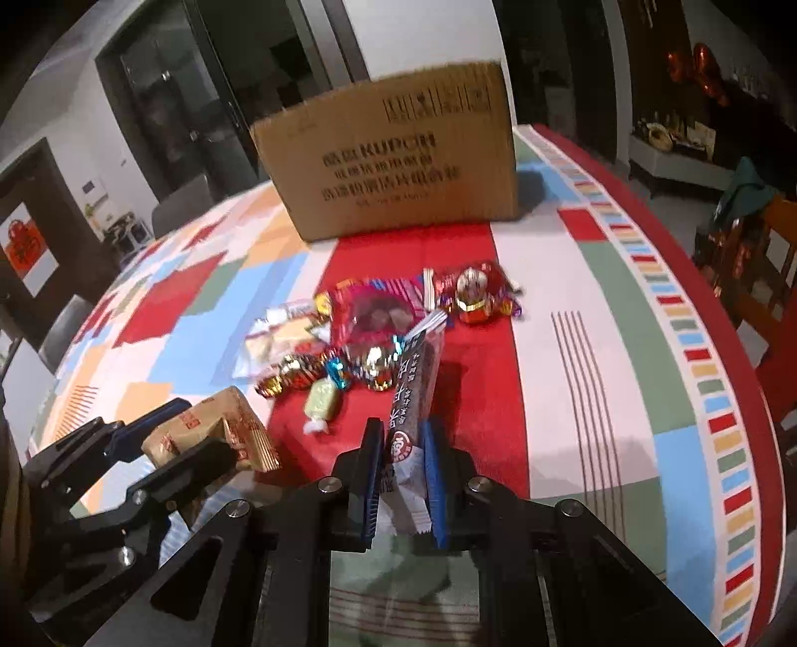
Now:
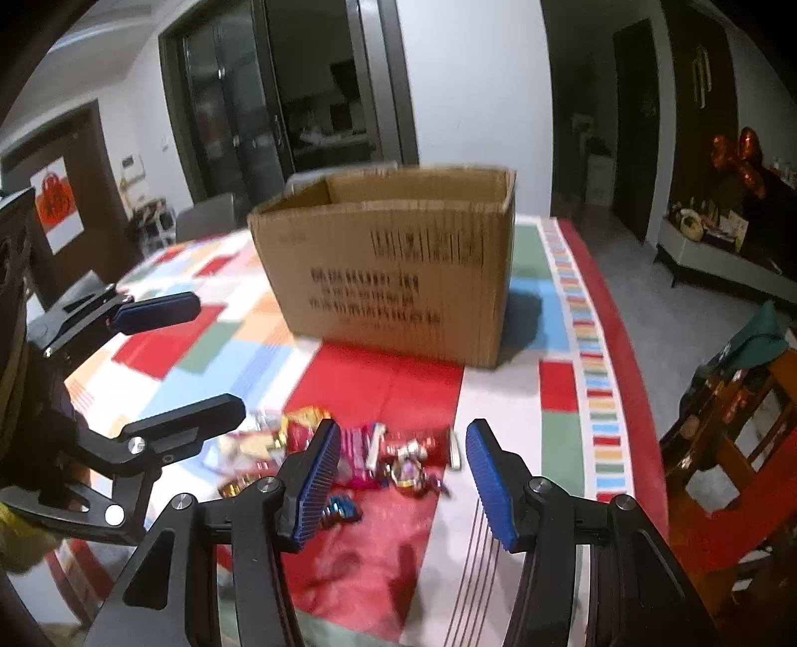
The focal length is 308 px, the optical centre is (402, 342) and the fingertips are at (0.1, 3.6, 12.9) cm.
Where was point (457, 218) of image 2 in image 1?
[460, 72]
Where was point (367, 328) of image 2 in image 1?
[386, 204]
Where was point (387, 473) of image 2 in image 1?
[450, 307]
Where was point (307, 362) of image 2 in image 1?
[328, 256]
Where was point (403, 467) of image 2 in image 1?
[467, 293]
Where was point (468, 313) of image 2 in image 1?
[486, 159]
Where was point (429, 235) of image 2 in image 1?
[438, 90]
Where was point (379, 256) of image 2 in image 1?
[393, 120]
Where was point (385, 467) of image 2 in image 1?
[446, 301]
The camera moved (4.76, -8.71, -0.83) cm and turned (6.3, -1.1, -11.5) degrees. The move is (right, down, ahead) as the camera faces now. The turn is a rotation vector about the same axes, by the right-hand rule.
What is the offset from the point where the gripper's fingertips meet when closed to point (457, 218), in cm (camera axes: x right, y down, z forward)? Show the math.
Match in image 1: (460, 72)
Lens distortion: too large to triangulate
Estimated depth ≈ 18.4 cm
Right of the camera ≈ 3.5 cm
Down from the camera ≈ -8.0 cm
From the fingertips = (right, down, depth) - fingertips = (3.5, -8.0, 18.4) - (0.1, 3.6, 12.9) = (3.4, -11.6, 5.5) cm
Is that point where the fingertips would close? no
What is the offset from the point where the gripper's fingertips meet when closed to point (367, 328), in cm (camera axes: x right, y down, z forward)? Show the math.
Match in image 1: (386, 204)
Lens distortion: too large to triangulate
Estimated depth ≈ 29.0 cm
Right of the camera = (x - centre x) * depth / focal length = (367 - 402) * 29.0 / 308 = -3.3 cm
Down from the camera = (y - centre y) * depth / focal length = (328 - 342) * 29.0 / 308 = -1.3 cm
From the fingertips = (right, down, depth) - fingertips = (-3.3, -1.3, 29.0) - (0.1, 3.6, 12.9) = (-3.4, -4.9, 16.1) cm
Is that point where the fingertips would close? no
